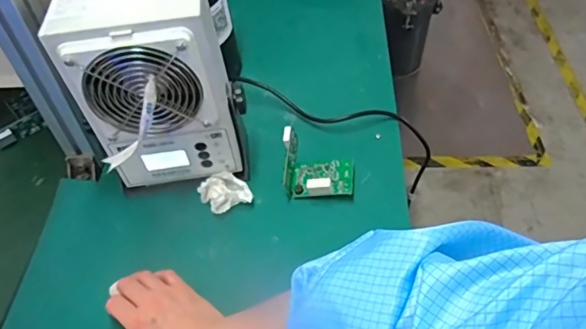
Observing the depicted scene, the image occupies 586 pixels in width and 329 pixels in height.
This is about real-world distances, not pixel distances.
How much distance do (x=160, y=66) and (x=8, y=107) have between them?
0.421 m

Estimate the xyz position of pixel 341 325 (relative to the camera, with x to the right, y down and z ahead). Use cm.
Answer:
(2.9, 9.6, 28.2)

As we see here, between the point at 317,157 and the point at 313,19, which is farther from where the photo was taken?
the point at 313,19

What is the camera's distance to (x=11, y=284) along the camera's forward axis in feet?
1.872

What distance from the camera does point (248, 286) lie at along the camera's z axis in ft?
1.772

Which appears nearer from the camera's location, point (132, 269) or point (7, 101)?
point (132, 269)

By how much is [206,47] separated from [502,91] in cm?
173.8

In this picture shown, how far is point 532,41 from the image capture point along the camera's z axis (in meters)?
2.199

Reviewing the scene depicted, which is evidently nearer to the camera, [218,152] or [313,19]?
[218,152]

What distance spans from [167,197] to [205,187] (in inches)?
2.25

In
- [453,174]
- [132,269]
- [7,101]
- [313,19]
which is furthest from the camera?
[453,174]

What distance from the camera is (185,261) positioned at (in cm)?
57.2

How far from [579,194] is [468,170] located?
1.258ft

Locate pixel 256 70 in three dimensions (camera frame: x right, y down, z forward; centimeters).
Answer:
(-6.3, -16.1, 81.8)

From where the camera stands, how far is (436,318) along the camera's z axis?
0.799ft

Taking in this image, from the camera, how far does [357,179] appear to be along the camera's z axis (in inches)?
24.08

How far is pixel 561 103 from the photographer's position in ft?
6.315

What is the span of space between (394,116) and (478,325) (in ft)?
1.615

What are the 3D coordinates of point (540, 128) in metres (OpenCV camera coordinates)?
(0.968, -0.141, 1.826)

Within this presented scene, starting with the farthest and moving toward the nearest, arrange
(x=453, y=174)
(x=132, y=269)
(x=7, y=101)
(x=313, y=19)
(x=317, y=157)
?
(x=453, y=174) → (x=313, y=19) → (x=7, y=101) → (x=317, y=157) → (x=132, y=269)

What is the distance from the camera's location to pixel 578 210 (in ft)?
5.130

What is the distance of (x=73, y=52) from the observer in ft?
1.490

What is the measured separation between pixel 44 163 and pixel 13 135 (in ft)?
0.252
